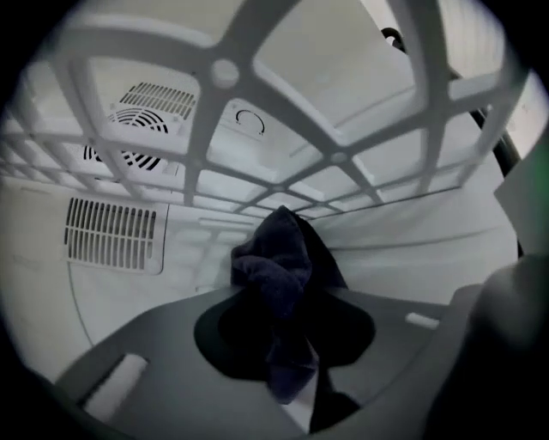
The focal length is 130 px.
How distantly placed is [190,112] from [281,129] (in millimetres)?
119

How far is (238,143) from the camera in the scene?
0.126 m

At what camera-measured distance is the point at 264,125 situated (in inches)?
6.04

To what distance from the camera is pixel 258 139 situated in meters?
0.144

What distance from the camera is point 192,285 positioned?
8.6 cm

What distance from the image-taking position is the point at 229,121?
121mm

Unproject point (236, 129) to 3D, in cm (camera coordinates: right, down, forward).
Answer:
(-4.6, -9.9, 12.6)

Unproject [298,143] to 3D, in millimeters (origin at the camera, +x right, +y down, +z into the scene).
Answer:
(27, -93, 150)

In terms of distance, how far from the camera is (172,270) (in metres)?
0.080

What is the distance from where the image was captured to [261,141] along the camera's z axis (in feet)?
0.479

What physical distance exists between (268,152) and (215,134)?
64 millimetres

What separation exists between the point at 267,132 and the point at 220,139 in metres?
0.069

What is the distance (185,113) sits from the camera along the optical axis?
0.293 feet

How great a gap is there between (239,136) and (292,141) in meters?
0.068
